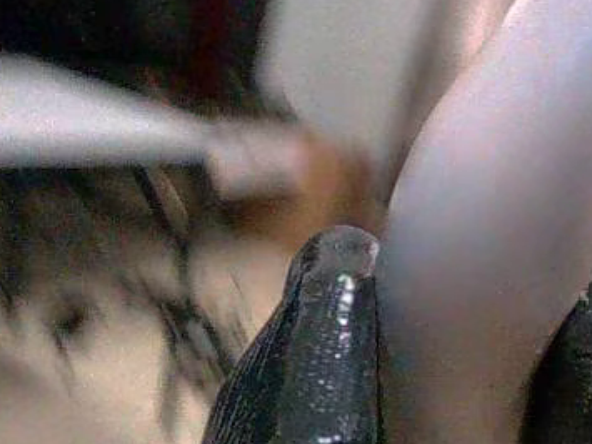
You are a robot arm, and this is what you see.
From this vantage point, how far off is point (531, 42) in centimetres? Just the number. 6.0
Taking depth into account, what's the distance between point (392, 211) and the white curved tube at pixel (589, 132) in centimetres? Just the number. 2.2
the depth at the white curved tube at pixel (589, 132) in centimetres? Just the number. 5.8
